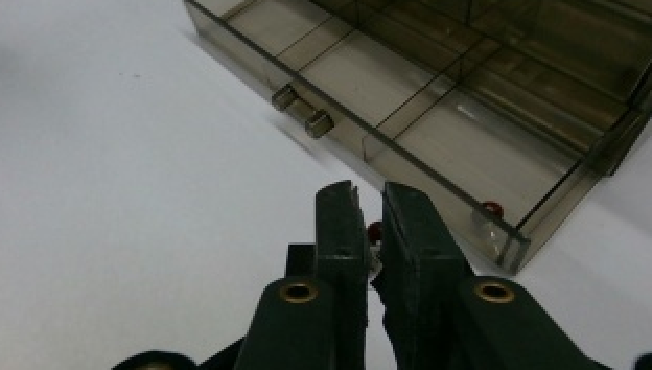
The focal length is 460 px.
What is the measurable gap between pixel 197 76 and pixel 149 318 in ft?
0.468

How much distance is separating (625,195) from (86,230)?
0.776ft

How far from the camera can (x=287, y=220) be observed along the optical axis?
0.654 ft

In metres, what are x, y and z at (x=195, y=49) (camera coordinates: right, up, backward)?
(-0.080, 0.083, -0.278)

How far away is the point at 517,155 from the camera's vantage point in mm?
202

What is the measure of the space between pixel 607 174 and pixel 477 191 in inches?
2.11

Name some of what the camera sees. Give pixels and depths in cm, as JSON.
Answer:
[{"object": "two-knob handle", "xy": [301, 113], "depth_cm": 21.4}]

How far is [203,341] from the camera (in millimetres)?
173

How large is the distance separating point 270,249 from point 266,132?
0.219 ft

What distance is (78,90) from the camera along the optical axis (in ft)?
0.885

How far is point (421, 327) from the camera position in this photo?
7.4 centimetres

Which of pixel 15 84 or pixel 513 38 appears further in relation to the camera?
pixel 15 84

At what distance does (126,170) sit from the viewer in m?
0.229

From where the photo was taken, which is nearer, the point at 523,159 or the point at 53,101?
the point at 523,159

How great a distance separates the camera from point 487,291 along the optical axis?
0.069 m

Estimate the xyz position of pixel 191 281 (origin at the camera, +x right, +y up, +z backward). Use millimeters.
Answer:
(-56, -40, -188)

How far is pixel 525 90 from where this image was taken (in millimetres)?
198

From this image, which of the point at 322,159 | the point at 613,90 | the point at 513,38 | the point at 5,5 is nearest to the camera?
the point at 613,90
